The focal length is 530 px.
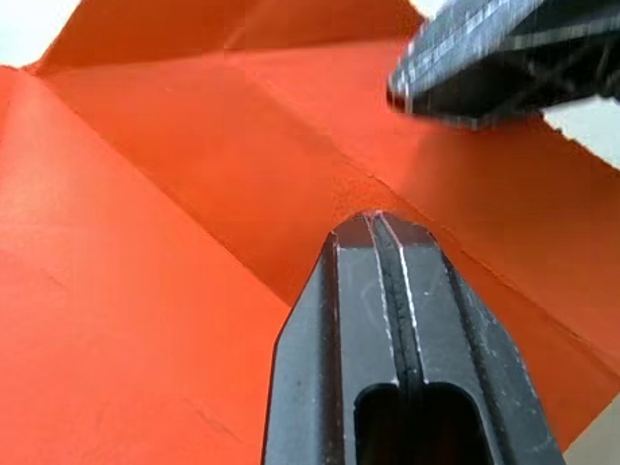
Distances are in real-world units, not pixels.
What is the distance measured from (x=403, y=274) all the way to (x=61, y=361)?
0.06 m

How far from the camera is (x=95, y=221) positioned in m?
0.10

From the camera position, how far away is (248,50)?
0.422ft

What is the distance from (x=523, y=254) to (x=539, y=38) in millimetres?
44

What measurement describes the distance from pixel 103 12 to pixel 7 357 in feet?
0.25

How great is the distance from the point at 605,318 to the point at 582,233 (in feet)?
0.06

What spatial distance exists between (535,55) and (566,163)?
0.122ft

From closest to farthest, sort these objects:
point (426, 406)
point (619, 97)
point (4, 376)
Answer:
point (426, 406) < point (4, 376) < point (619, 97)

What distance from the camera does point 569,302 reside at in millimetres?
105

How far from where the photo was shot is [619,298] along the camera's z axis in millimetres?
108

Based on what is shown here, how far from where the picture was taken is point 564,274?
0.356 ft

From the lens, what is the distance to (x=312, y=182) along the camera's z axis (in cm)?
11.3

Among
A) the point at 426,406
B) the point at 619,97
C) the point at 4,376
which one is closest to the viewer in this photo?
the point at 426,406

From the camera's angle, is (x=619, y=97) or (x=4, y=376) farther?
(x=619, y=97)

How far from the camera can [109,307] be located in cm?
9.2

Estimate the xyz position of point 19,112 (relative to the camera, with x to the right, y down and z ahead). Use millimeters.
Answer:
(-59, -25, 108)

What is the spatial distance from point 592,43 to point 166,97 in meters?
0.09

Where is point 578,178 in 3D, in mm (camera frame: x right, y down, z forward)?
(63, -13, 121)

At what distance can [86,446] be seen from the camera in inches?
3.38

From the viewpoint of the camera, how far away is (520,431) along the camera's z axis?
5.7 cm

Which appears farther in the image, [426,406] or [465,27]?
[465,27]

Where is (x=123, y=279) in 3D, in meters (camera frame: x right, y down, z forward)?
(-0.033, 0.008, 0.096)
